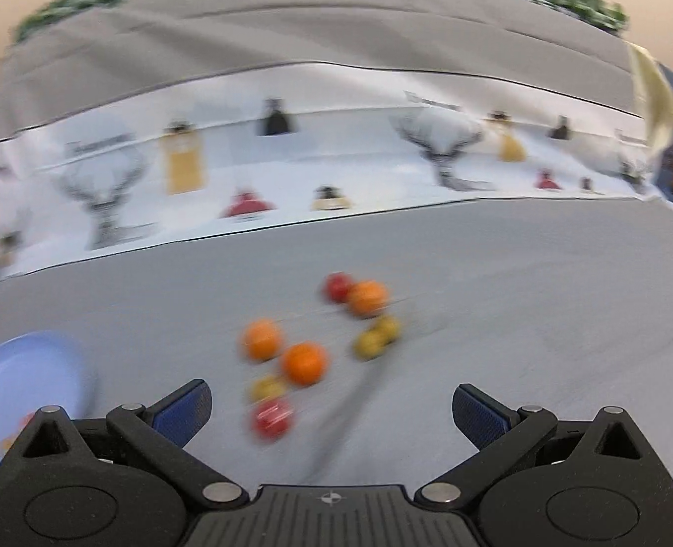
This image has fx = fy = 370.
**Is the surface at x=334, y=252 nearer to the point the photo was taken from than the surface at x=603, y=220?**
yes

**how far is the surface at x=211, y=254 from the surface at x=219, y=115 in real life
In cm, please.**
25.5 cm

**What's the range from the camera to the surface at x=240, y=154? In cm, please.**
60.0 cm

**Depth of the surface at x=219, y=115 from the viewer? In cm, please.**
56.9 cm

**Would you say the surface at x=641, y=233 is behind the surface at x=551, y=331, depth-wise, from the camera's view?**
yes

**From where this photo was taken, how far away is the surface at x=211, y=254? In cm, please.**
49.2 cm

